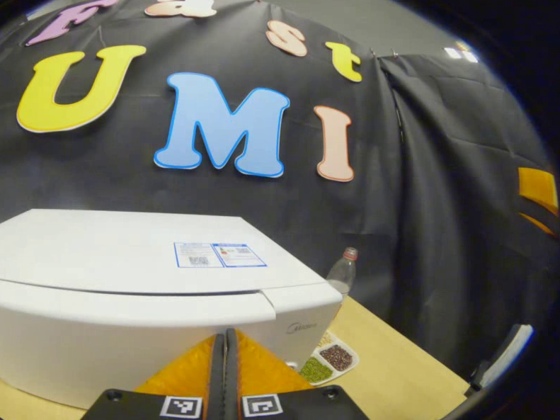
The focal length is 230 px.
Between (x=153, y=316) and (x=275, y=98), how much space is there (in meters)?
0.691

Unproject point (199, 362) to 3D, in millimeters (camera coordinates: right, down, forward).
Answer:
(-37, 92, 88)

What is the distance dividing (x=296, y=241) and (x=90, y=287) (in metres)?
0.624

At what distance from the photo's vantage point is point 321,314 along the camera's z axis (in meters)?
0.181

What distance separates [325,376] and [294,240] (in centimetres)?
45.8

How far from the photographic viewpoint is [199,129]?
0.524 meters

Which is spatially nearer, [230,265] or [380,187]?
[230,265]

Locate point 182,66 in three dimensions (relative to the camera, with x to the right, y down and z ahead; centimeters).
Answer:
(-22.3, -46.0, 46.1)

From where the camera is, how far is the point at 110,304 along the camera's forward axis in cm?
10.6

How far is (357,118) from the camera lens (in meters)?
0.809

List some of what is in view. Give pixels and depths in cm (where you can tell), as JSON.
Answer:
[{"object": "wooden table", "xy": [403, 384]}, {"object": "white microwave", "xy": [106, 306], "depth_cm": 10.2}]

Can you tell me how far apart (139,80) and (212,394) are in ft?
2.198

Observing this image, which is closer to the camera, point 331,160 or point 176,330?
point 176,330

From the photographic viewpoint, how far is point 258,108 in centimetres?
59.5

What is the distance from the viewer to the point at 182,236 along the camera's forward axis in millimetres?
257

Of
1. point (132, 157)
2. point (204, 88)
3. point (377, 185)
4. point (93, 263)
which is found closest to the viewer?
point (93, 263)

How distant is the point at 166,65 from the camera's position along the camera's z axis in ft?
1.442

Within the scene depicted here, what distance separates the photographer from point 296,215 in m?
0.696
